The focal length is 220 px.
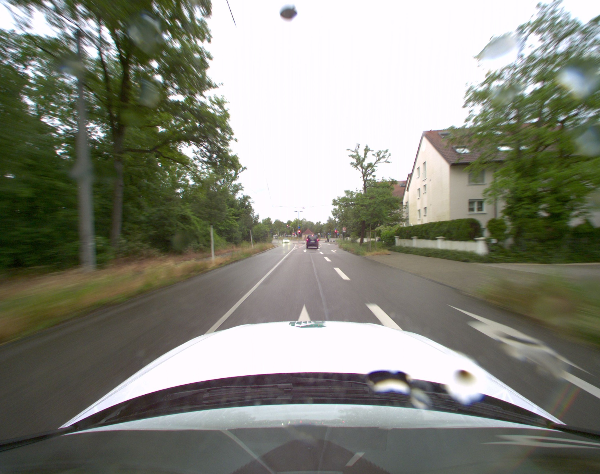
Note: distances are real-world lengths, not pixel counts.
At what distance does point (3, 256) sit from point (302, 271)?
41.2ft

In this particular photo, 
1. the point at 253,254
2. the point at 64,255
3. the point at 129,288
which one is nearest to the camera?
the point at 129,288

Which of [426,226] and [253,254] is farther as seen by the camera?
[253,254]

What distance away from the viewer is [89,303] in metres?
5.22

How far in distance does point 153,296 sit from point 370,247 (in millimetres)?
16805

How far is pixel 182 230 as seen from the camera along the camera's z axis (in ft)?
66.9

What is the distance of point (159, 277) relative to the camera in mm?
7806

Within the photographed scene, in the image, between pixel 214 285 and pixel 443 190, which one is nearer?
pixel 214 285

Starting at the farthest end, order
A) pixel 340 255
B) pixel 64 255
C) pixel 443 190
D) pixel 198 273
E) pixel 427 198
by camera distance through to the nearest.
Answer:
pixel 427 198 → pixel 443 190 → pixel 340 255 → pixel 64 255 → pixel 198 273

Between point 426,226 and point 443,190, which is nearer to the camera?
point 426,226

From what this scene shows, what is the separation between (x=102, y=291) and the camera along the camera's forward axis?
19.7 ft

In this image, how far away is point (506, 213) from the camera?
14.1 meters

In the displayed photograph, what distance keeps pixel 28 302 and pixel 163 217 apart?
54.7 feet

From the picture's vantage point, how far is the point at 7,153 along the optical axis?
387cm

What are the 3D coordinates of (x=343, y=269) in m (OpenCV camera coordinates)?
(1.83, 1.54, 10.46)

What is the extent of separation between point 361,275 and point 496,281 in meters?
4.18

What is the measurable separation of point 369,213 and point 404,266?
8738 millimetres

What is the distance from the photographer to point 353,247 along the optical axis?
2216 centimetres

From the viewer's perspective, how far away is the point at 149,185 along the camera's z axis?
17220 mm

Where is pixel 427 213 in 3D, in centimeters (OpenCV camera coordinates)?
(1437, -253, 2615)

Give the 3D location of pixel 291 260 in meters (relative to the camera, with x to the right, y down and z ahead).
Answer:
(-0.82, 1.55, 13.93)

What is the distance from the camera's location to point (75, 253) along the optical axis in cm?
1073

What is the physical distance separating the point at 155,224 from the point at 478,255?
902 inches
